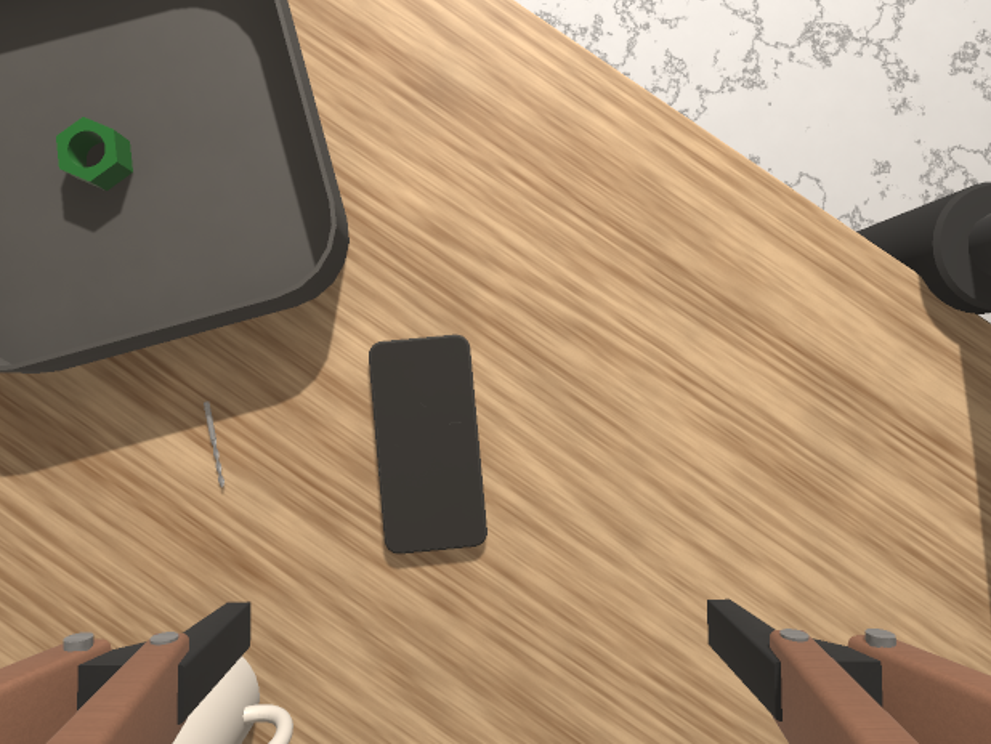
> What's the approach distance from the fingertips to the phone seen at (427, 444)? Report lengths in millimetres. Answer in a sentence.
Moving straight along its axis, the tool tip reaches the level of the phone seen at (427, 444) after 290 millimetres.
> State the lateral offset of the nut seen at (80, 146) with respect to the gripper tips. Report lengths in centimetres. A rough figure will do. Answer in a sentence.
I need to move sideways to line up with the nut seen at (80, 146), and the move is 27 centimetres left.
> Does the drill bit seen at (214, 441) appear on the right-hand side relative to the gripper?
No.
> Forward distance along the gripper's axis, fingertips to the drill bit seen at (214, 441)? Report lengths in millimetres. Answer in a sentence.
Along where the gripper points, the separation between its tips and the drill bit seen at (214, 441) is 293 millimetres.
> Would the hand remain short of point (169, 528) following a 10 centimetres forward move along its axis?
Yes.
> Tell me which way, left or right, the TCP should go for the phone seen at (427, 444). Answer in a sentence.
Measured against the claw, the phone seen at (427, 444) lies left.
